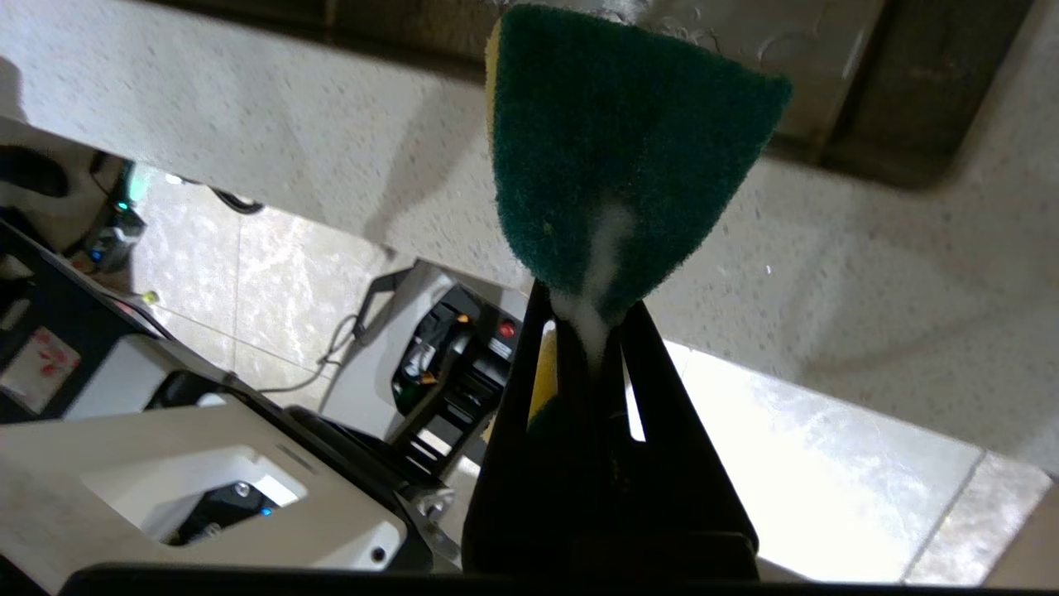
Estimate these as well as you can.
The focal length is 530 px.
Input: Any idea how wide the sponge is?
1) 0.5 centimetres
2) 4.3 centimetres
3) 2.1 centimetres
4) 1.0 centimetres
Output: 2
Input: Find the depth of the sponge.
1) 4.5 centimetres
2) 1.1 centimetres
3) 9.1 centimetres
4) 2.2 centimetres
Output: 3
